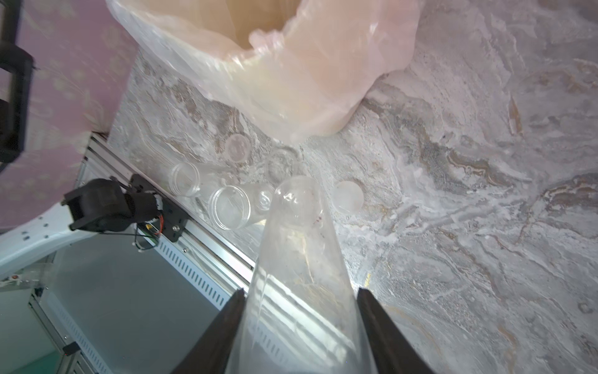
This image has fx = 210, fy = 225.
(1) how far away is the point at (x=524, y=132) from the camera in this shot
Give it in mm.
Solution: around 289 millimetres
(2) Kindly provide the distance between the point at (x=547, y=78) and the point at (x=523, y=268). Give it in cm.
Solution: around 24.3 centimetres
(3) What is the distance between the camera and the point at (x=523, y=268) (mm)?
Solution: around 287 millimetres
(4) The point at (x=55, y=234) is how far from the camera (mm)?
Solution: around 354 millimetres
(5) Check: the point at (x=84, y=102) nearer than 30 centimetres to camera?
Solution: nope
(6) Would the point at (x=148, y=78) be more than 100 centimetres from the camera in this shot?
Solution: nope
